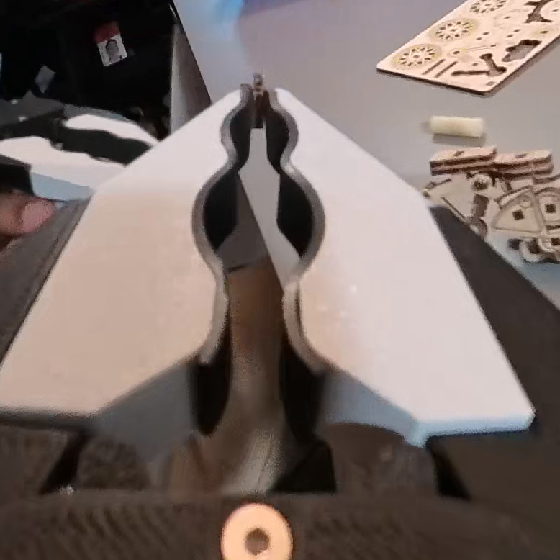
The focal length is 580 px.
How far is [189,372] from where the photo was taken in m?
0.073

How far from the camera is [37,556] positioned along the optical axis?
5.5 cm

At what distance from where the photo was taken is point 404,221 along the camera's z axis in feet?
0.303

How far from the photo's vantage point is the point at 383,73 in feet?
1.196

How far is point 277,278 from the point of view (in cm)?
27.5

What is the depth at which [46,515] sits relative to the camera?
0.188ft

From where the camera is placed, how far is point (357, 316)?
0.079 meters

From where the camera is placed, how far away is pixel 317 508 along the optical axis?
5.9cm

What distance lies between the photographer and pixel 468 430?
0.228 feet
